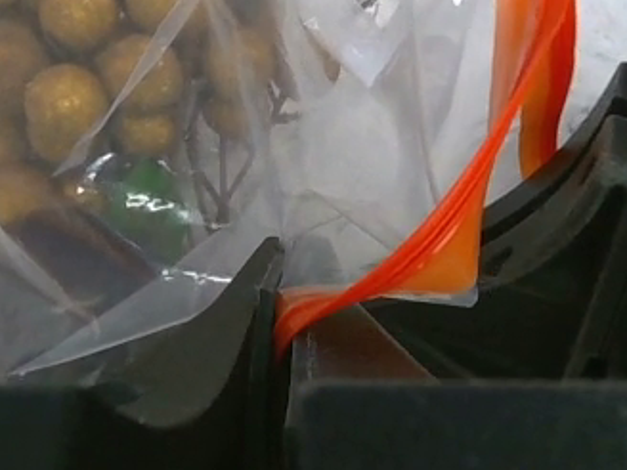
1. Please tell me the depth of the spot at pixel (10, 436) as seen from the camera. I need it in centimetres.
3.3 centimeters
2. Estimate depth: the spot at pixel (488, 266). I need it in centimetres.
18.2 centimeters
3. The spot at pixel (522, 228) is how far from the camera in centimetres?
17.8 centimeters
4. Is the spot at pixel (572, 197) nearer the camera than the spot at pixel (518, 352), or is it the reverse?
the spot at pixel (572, 197)
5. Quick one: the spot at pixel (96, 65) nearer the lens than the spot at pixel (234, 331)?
no
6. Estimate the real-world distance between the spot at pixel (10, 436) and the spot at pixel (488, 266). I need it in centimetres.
15.9 centimeters
